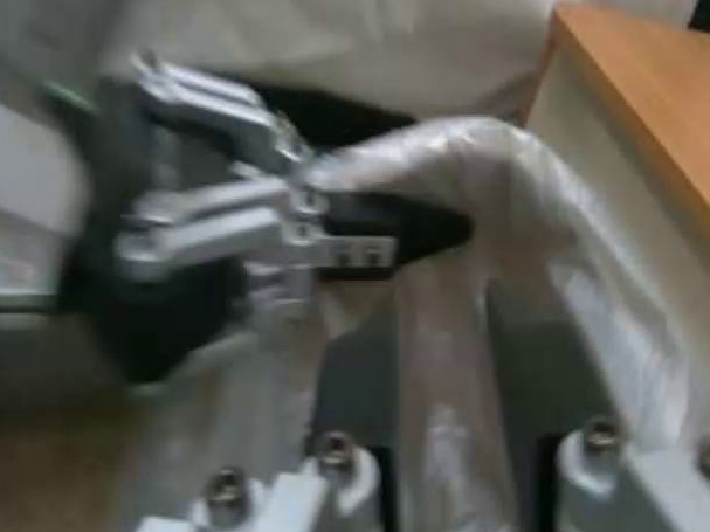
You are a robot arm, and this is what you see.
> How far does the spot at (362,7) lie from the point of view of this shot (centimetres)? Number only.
40
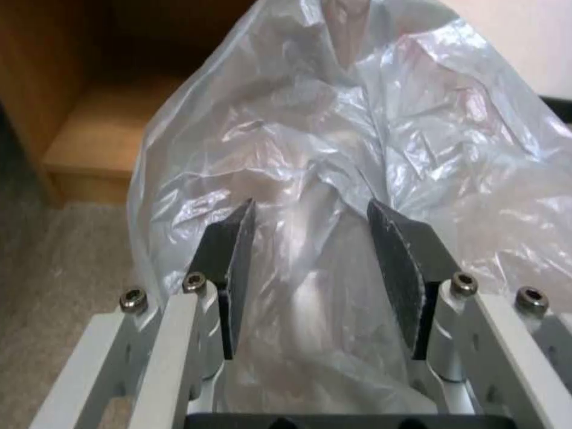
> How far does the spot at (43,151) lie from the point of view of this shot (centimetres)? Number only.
39
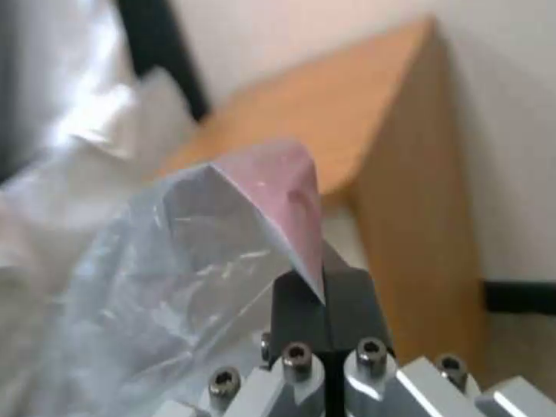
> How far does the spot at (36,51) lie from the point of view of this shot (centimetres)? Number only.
63
